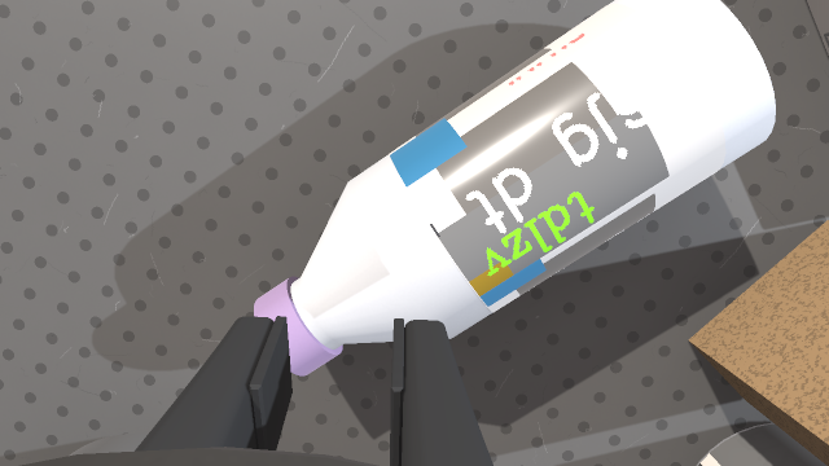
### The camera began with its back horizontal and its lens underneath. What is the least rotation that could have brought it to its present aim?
9°

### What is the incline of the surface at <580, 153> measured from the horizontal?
3°

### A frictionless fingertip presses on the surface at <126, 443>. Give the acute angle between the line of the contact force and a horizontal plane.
3°

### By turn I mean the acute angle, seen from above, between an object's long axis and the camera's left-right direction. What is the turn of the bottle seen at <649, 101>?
34°

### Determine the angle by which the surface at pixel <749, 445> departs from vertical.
0°

